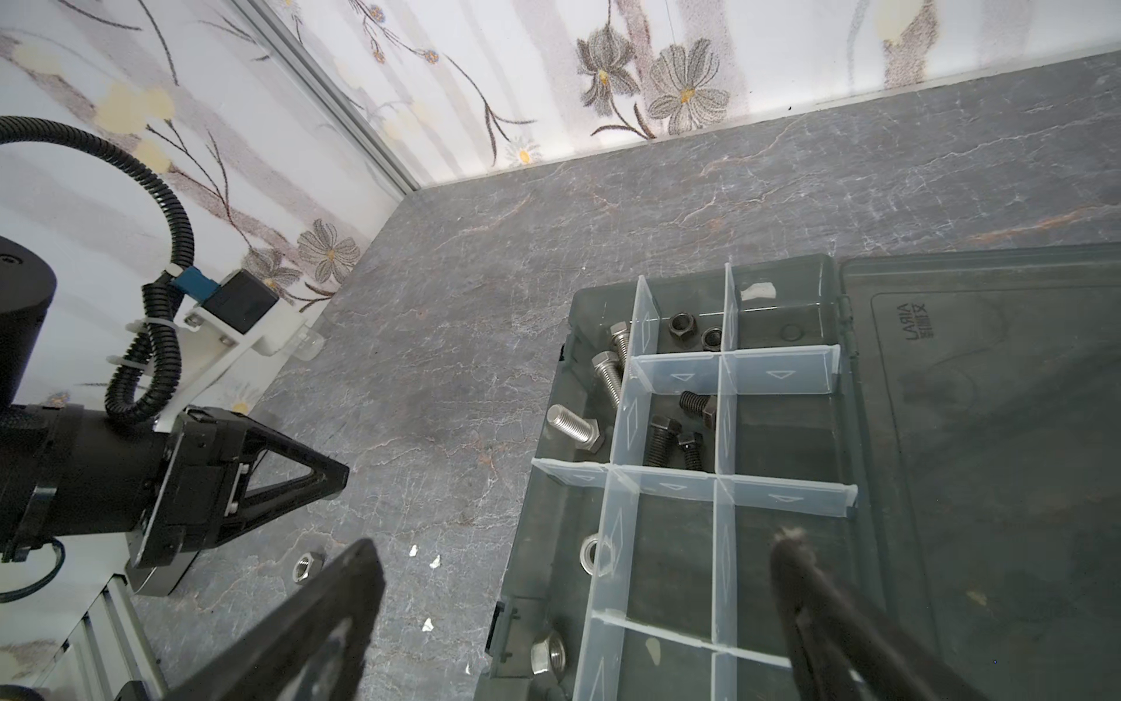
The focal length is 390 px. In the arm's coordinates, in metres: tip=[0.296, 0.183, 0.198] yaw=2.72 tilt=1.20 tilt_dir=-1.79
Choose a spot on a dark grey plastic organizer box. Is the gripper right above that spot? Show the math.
Dark grey plastic organizer box: at (881, 378)
Spot straight below the gripper: (718, 636)
Gap right in the image ≈ 0.129 m
Gap up in the image ≈ 0.121 m
Image right, in the arm's axes = (cos(yaw), sin(yaw)) = (cos(2.72), sin(2.72)) = (-0.912, 0.409)
Image up, in the arm's axes = (-sin(yaw), cos(yaw)) = (-0.409, -0.912)
Move = gap right × image right + gap up × image up = 0.129 × (-0.912, 0.409) + 0.121 × (-0.409, -0.912) = (-0.167, -0.058) m
Goal = tip + move = (0.296, 0.183) + (-0.167, -0.058) = (0.129, 0.125) m
Length of the move = √((-0.167)² + (-0.058)²) = 0.177 m
Lined up (within 0.02 m)? 0.177 ≥ 0.02, so no
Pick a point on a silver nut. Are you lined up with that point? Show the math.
Silver nut: at (546, 653)
Spot straight below the gripper: (718, 636)
Gap right in the image ≈ -0.097 m
Gap up in the image ≈ -0.007 m
Image right, in the arm's axes = (cos(yaw), sin(yaw)) = (cos(2.72), sin(2.72)) = (-0.912, 0.409)
Image up, in the arm's axes = (-sin(yaw), cos(yaw)) = (-0.409, -0.912)
Move = gap right × image right + gap up × image up = -0.097 × (-0.912, 0.409) + (-0.007) × (-0.409, -0.912) = (0.091, -0.033) m
Goal = tip + move = (0.296, 0.183) + (0.091, -0.033) = (0.387, 0.150) m
Length of the move = √(0.091² + (-0.033)²) = 0.097 m
Lined up (within 0.02 m)? 0.097 ≥ 0.02, so no
